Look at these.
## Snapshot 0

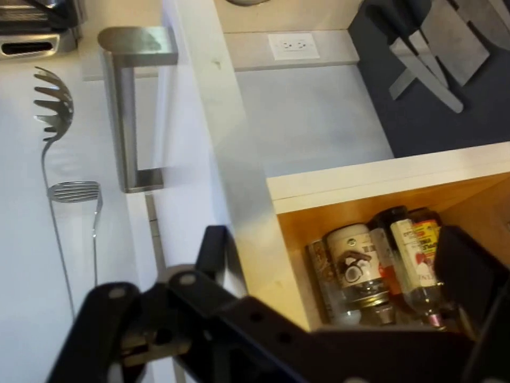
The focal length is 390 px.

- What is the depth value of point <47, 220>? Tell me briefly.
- 760 mm, roughly.
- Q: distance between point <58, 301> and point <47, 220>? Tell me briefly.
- roughly 157 mm
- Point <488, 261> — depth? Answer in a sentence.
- Point <488, 261> sits about 126 mm away.
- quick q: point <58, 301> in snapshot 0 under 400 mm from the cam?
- no
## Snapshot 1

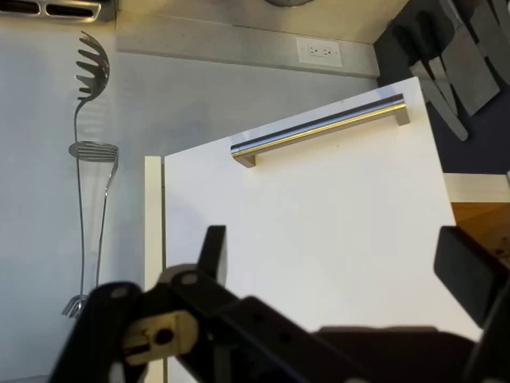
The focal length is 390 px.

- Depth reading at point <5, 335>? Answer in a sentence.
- It's roughly 699 mm from the lens.
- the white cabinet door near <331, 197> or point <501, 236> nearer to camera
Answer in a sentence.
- The closer one is the white cabinet door near <331, 197>.
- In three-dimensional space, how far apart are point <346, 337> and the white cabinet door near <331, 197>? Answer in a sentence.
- I'd say 292 mm.
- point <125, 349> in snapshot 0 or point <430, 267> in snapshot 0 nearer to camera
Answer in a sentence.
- Point <125, 349> in snapshot 0 is closest.
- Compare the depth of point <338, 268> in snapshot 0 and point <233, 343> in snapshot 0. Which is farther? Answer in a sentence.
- That would be point <338, 268> in snapshot 0.
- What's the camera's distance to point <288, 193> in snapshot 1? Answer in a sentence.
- Its depth is about 399 mm.
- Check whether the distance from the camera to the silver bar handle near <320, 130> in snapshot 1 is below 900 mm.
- yes
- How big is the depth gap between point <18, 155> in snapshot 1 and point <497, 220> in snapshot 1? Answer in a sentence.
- My estimate is 120 mm.
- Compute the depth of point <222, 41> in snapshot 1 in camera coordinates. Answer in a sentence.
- It's 1012 mm away.
